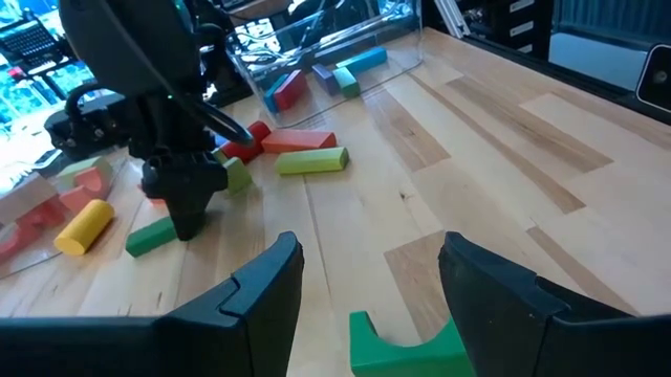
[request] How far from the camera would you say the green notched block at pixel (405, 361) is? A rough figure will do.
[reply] Roughly 15 centimeters.
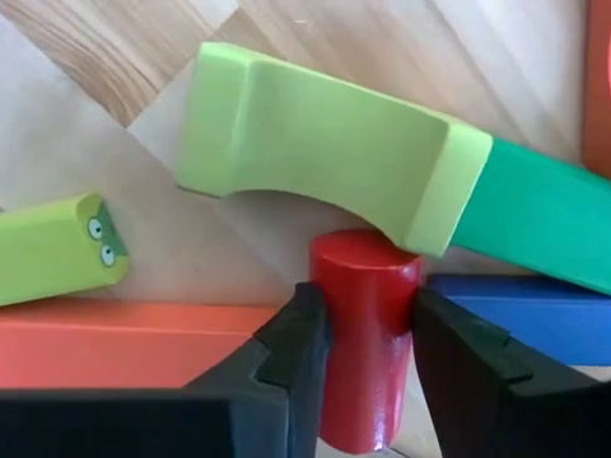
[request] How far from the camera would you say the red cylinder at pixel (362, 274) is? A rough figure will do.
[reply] Roughly 9 centimeters.
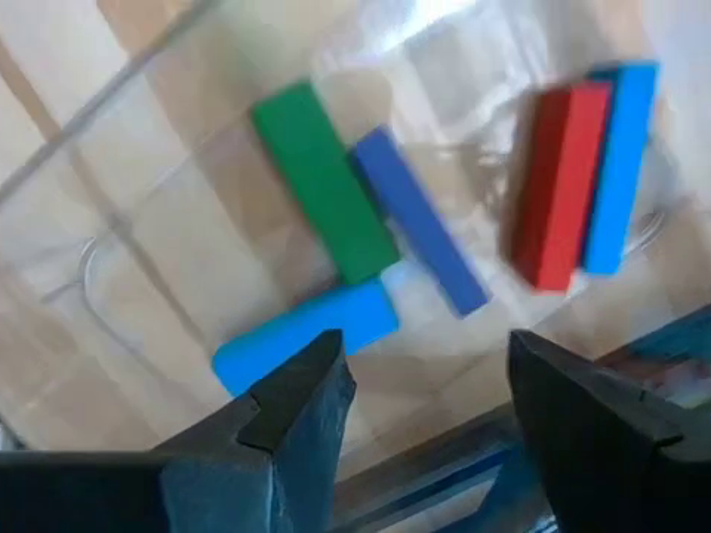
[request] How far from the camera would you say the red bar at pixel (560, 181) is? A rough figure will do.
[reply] Roughly 16 centimeters.
